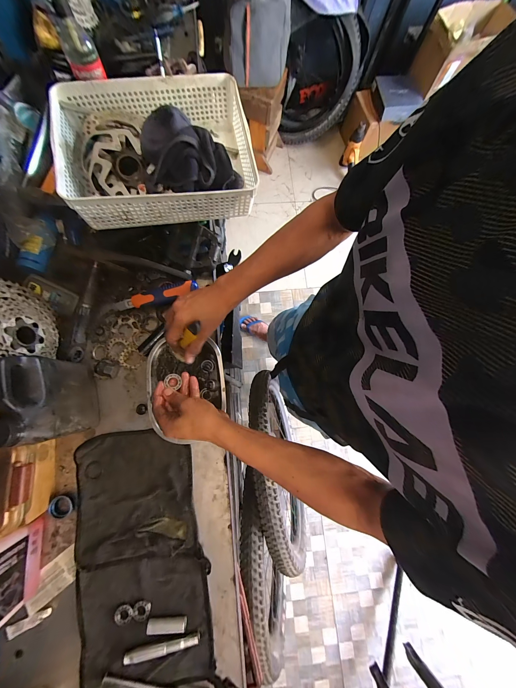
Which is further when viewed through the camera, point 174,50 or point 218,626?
point 174,50

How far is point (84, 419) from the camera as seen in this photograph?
1.455 feet

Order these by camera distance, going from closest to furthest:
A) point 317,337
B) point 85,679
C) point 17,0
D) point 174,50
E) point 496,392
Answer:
point 496,392 → point 317,337 → point 85,679 → point 17,0 → point 174,50

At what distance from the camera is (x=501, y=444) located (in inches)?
5.66

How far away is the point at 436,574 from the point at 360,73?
212.3 centimetres

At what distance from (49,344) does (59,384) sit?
0.367 feet

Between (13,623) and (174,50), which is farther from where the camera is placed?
(174,50)

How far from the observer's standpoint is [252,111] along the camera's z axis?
1.220 metres

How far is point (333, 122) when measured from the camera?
1513 millimetres

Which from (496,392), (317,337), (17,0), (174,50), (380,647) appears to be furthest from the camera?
(380,647)

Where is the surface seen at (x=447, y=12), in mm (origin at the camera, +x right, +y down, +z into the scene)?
(967, -1694, 1251)

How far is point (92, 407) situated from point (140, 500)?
20.1cm

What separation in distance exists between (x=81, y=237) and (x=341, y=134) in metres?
1.723

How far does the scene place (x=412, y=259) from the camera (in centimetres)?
19.1

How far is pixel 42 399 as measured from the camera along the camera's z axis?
1.199 ft

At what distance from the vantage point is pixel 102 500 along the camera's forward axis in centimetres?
46.8

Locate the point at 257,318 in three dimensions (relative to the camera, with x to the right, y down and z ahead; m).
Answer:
(-0.001, -0.148, 1.416)

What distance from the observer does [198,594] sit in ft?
1.455

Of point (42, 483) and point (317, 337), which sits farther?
point (42, 483)

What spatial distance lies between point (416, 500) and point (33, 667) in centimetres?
69.3

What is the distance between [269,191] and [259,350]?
3.389 ft

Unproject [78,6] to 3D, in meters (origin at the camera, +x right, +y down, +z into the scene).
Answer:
(-0.463, -0.871, 0.632)

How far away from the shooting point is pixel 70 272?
1.740 feet
